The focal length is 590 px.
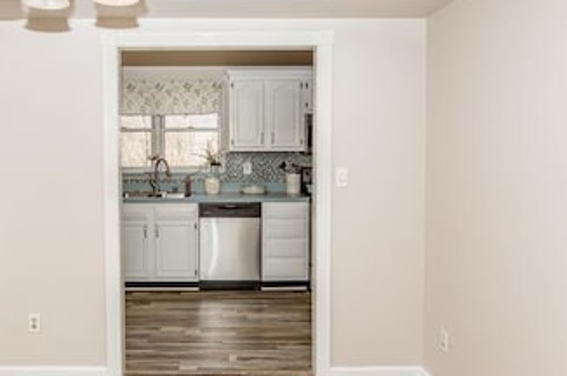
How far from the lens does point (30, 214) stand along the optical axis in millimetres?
3569

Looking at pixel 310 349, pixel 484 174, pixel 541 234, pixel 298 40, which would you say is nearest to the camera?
pixel 541 234

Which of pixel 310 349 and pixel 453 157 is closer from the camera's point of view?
pixel 453 157

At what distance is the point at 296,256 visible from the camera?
6.15 metres

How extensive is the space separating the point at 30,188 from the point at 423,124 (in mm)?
2492

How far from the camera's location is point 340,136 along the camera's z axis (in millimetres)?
3746

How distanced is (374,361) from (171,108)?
3847mm

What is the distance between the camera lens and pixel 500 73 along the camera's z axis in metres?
2.87

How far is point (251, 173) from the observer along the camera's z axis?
6.80 metres

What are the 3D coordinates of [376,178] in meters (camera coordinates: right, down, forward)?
(0.57, -0.06, 3.80)

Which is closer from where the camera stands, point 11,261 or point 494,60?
point 494,60

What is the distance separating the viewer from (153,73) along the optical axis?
656cm

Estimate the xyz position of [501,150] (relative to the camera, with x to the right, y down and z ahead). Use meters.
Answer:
(0.99, -0.18, 2.87)

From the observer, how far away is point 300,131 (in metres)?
6.53

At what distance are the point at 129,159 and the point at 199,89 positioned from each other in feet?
3.70

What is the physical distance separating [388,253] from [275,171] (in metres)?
3.13

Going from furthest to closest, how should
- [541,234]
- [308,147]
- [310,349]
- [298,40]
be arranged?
[308,147]
[310,349]
[298,40]
[541,234]

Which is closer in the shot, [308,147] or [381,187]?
[381,187]

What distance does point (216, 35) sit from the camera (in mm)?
3575

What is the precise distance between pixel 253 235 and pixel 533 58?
154 inches

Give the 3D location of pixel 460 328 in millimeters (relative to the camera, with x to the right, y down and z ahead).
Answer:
(934, 749, 3367)

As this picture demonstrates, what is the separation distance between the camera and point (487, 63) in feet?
9.79

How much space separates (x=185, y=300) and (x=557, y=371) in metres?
3.85
